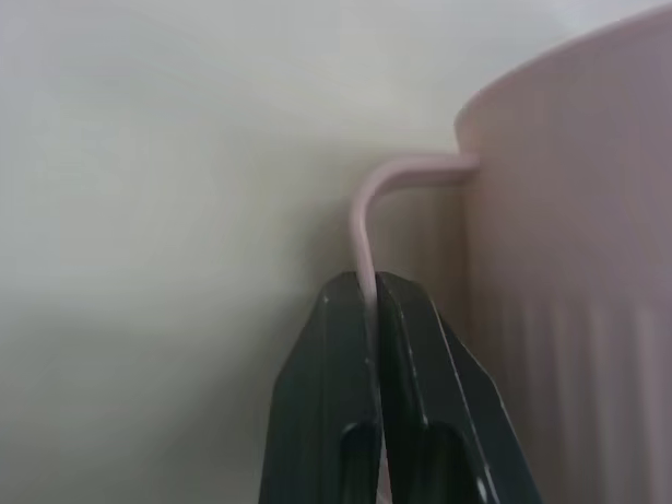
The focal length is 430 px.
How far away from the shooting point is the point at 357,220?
8.7 cm

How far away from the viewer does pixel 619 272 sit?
0.222ft

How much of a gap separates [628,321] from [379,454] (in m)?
0.044

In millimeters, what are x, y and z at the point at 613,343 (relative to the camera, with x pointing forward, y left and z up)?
(68, -44, -15)

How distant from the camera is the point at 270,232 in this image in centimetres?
10.0

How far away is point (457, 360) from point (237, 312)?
0.165 ft

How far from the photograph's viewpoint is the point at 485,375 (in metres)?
0.062

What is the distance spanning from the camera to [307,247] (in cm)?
10.1

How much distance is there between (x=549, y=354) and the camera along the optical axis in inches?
2.97

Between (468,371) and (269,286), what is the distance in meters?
0.050

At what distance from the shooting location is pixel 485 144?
0.087m

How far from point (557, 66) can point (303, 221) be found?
0.196ft

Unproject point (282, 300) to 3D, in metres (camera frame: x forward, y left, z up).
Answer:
(0.098, 0.012, -0.011)

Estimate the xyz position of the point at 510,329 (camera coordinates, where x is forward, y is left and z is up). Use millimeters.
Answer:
(84, -34, -15)

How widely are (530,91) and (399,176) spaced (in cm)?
2.9

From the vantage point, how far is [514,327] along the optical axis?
83 mm

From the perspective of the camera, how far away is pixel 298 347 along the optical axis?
0.218 feet
